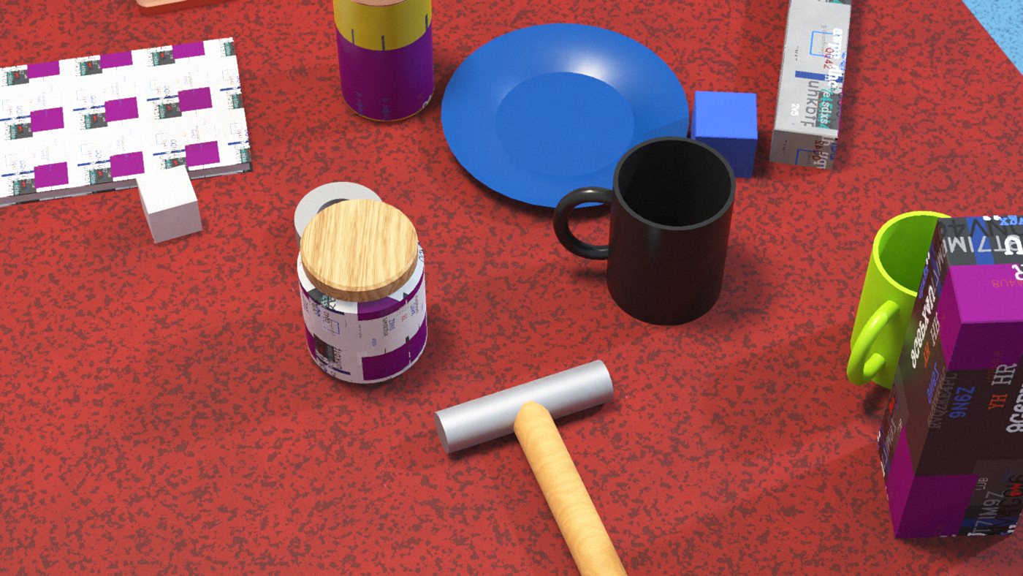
(1) Guess how far the spot at pixel column 715, row 141 is from the lens. Answer in a sentence.
Solution: It's 136 centimetres away.
(2) What's the distance to the cube located at column 728, row 127 from the camera position? Tell me briefly.
Solution: 136 centimetres or so.
(3) Between the box located at column 960, row 387 and the jar located at column 362, row 291, how far is it? Tell me briefly.
Solution: 35 centimetres or so.
(4) I want the one farther from the camera, the box located at column 960, row 387 or the mug located at column 655, row 254. Answer in a sentence.
Solution: The mug sits farther back.
(5) Depth of the spot at pixel column 423, row 86 minus depth of the jar located at column 362, row 291? Tell me briefly.
Solution: Just about 20 centimetres.
(6) Distance of the mug located at column 655, row 254 relative to the cube located at column 728, row 127? Tell me briefly.
Solution: Somewhere around 15 centimetres.
(7) How long would a straight line from the spot at pixel column 145, row 229 to the spot at pixel column 715, row 141 be? Tell me briefly.
Solution: roughly 39 centimetres
(8) Range to the spot at pixel column 498, row 37? Tell me briefly.
Solution: About 145 centimetres.
